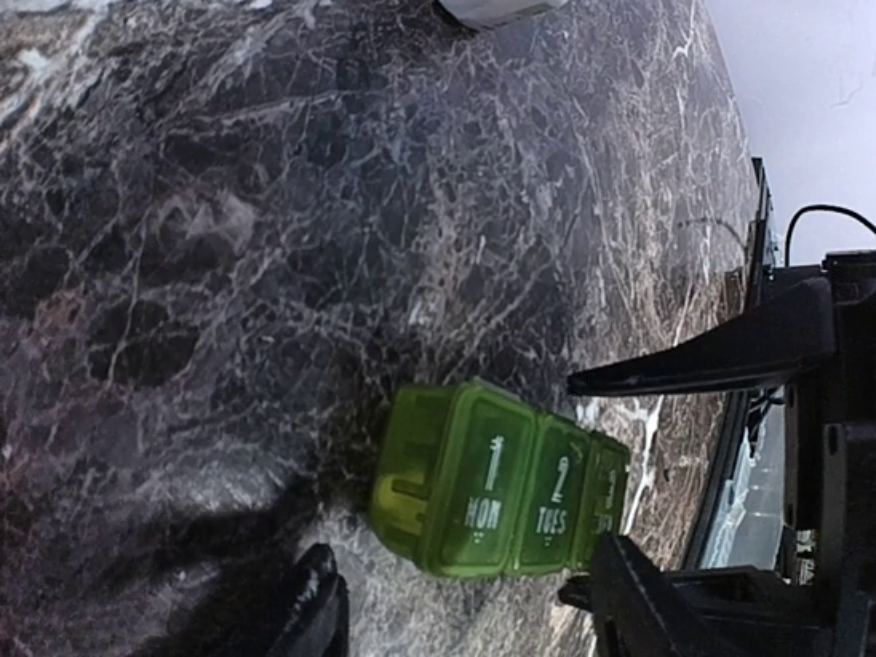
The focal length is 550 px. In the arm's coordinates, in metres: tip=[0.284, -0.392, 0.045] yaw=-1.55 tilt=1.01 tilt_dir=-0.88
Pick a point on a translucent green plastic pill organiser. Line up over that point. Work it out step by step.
Translucent green plastic pill organiser: at (493, 488)
Going straight down, the gripper lands at: (443, 557)
Error right in the image ~ 0.014 m
Error up in the image ~ 0.012 m
Image right, in the arm's axes = (cos(yaw), sin(yaw)) = (cos(-1.55), sin(-1.55)) = (0.021, -1.000)
Image up, in the arm's axes = (-sin(yaw), cos(yaw)) = (1.000, 0.021)
Move = error right * image right + error up * image up = 0.014 * (0.021, -1.000) + 0.012 * (1.000, 0.021) = (0.012, -0.014) m
Target = tip + move = (0.284, -0.392) + (0.012, -0.014) = (0.296, -0.406) m
Distance to move = sqrt(0.012**2 + (-0.014)**2) = 0.018 m
Lined up to begin with (within 0.02 m)? 0.018 < 0.02, so yes
